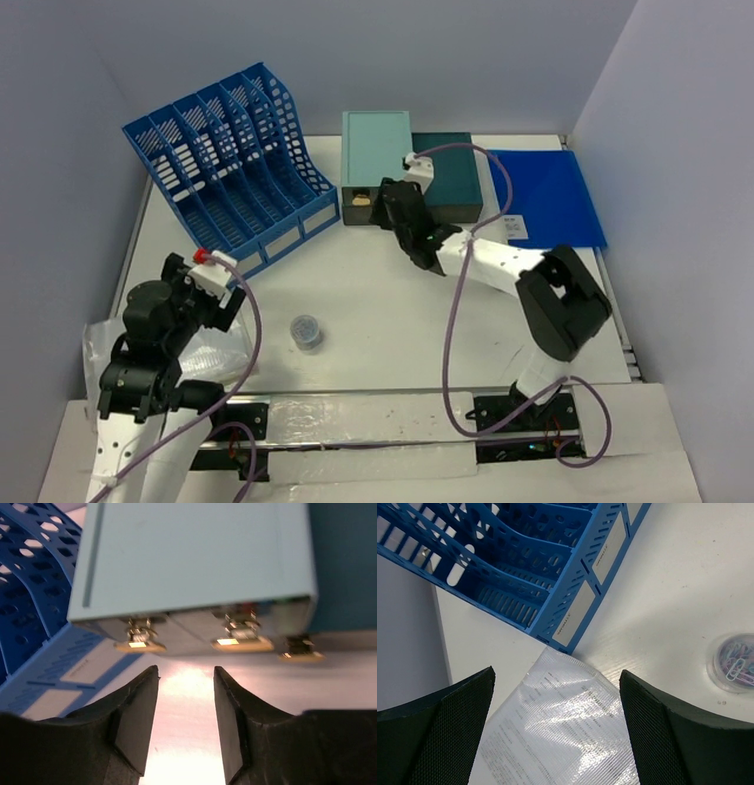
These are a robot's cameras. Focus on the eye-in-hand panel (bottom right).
Which way, and how far, should the hand shift sideways to be centered on the printed sheet at [553, 732]?

1.0 cm to the left

Along the direction of approach, how far does the printed sheet at [553, 732] lie ahead of the tips?

3.5 cm

